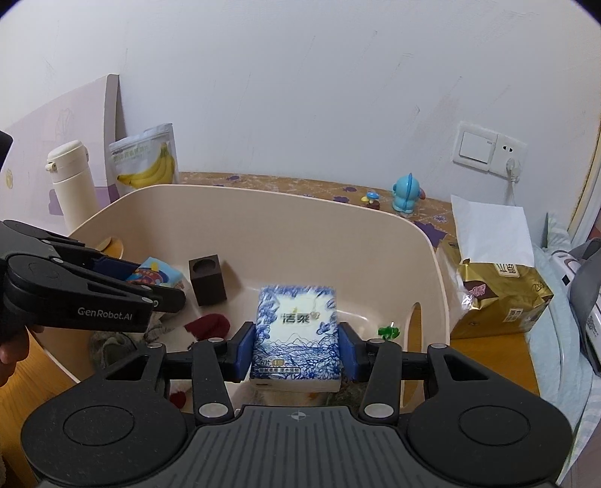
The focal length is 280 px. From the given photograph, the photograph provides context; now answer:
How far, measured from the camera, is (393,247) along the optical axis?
0.226 metres

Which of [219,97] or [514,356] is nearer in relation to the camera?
[514,356]

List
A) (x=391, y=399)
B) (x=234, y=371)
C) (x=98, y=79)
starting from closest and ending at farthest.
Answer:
(x=391, y=399), (x=234, y=371), (x=98, y=79)

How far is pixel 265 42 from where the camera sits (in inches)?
16.26

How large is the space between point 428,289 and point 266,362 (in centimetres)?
11.6

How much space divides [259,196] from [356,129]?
35.0 centimetres

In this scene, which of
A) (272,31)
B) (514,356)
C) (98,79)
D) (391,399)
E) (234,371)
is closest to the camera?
(391,399)

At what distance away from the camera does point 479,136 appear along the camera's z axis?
430mm

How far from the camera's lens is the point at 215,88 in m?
0.487

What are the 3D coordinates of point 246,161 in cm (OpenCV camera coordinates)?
(-11.4, -22.6, 58.5)

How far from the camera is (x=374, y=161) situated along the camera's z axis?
1.728 ft

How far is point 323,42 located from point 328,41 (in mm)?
11

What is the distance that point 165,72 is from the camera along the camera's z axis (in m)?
0.471

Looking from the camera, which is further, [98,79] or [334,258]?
[98,79]

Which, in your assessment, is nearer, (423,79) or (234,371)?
(234,371)

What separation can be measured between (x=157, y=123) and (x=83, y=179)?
1.109 feet

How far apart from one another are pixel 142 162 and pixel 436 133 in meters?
0.540

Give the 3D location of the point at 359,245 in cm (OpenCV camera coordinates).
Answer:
(5.4, -1.7, 24.3)

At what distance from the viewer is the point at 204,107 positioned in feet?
1.698

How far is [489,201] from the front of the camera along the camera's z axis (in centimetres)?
50.7

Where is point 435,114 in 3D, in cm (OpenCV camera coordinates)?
(26.1, -28.7, 43.5)

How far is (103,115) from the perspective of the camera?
48.7 centimetres

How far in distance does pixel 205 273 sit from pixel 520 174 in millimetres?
636
